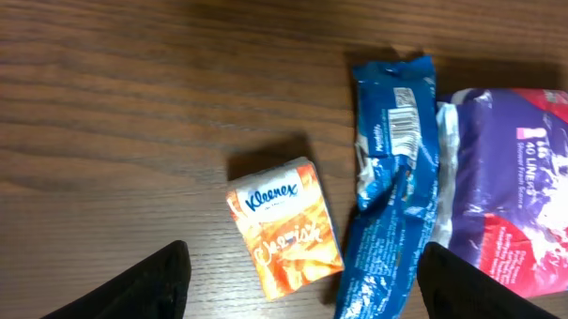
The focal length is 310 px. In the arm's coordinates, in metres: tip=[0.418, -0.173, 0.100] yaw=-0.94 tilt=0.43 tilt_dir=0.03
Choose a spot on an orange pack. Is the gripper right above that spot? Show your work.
Orange pack: at (276, 202)
Spot straight below the gripper: (266, 196)
Offset right in the picture ~ 0.006 m
Offset up in the picture ~ -0.003 m
Picture right, in the arm's axes = (cos(yaw), sin(yaw)) = (cos(-0.94), sin(-0.94)) = (0.590, -0.808)
Picture up, in the arm's axes = (-sin(yaw), cos(yaw)) = (0.808, 0.590)
Move = offset right * picture right + offset up * picture up = 0.006 * (0.590, -0.808) + (-0.003) * (0.808, 0.590) = (0.001, -0.007) m
Target = tip + move = (0.418, -0.173) + (0.001, -0.007) = (0.419, -0.180) m
Length of the move = sqrt(0.001**2 + (-0.007)**2) = 0.007 m
Lined up (within 0.02 m)? 0.007 < 0.02, so yes
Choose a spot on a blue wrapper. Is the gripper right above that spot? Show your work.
Blue wrapper: at (397, 132)
Spot straight below the gripper: (266, 196)
Offset right in the picture ~ 0.077 m
Offset up in the picture ~ 0.036 m
Picture right, in the arm's axes = (cos(yaw), sin(yaw)) = (cos(-0.94), sin(-0.94)) = (0.590, -0.808)
Picture up, in the arm's axes = (-sin(yaw), cos(yaw)) = (0.808, 0.590)
Move = offset right * picture right + offset up * picture up = 0.077 * (0.590, -0.808) + 0.036 * (0.808, 0.590) = (0.075, -0.041) m
Target = tip + move = (0.418, -0.173) + (0.075, -0.041) = (0.493, -0.214) m
Length of the move = sqrt(0.075**2 + (-0.041)**2) = 0.085 m
Lined up (within 0.02 m)? 0.085 >= 0.02, so no
